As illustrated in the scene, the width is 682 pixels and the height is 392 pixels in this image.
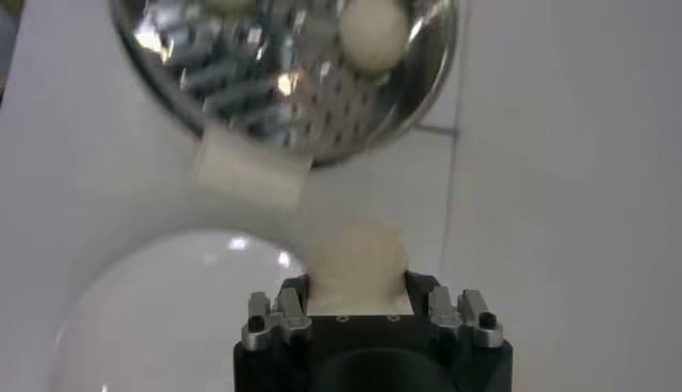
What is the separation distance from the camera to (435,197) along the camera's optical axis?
58.3 centimetres

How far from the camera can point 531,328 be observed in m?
0.45

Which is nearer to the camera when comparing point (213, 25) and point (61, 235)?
point (213, 25)

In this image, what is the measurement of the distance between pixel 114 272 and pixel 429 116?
49.3cm

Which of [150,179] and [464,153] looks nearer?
[150,179]

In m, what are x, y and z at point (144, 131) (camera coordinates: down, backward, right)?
(-0.084, -0.415, -0.237)

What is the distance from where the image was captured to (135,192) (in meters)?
0.41

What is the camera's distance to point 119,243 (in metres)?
0.40

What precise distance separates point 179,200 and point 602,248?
19.46 inches

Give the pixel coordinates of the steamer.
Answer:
(204,65)

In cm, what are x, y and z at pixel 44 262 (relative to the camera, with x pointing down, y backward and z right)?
(6.4, -37.2, -32.1)

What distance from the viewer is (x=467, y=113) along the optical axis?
0.61m

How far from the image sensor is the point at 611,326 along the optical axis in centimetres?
36.9

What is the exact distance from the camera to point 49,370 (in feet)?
1.16

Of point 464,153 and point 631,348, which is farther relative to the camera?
point 464,153

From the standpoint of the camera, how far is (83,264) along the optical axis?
1.264 ft

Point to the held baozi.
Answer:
(357, 261)

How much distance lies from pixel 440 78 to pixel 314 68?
0.402 ft

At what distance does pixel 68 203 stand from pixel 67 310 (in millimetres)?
116
